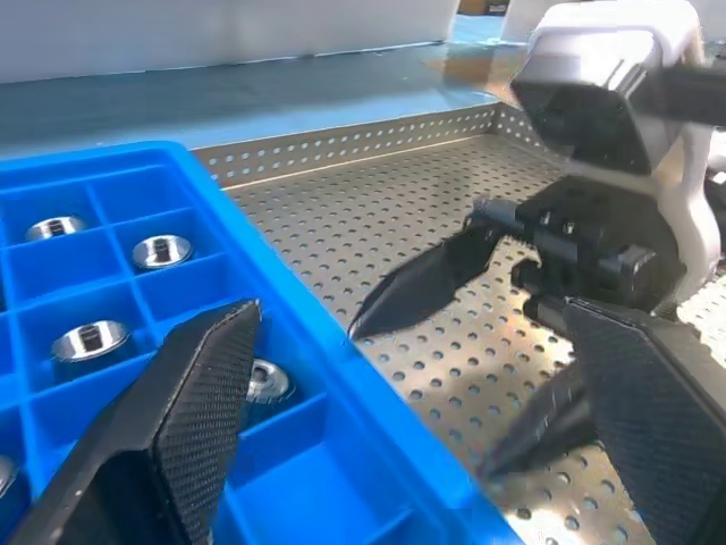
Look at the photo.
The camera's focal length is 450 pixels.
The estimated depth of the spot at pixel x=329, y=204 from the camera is 15.3 inches.
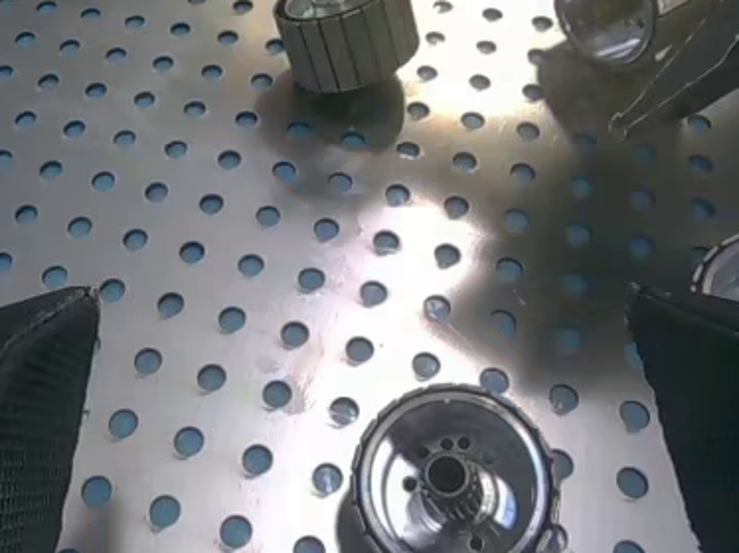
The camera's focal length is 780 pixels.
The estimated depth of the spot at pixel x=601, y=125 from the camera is 8.4 inches.
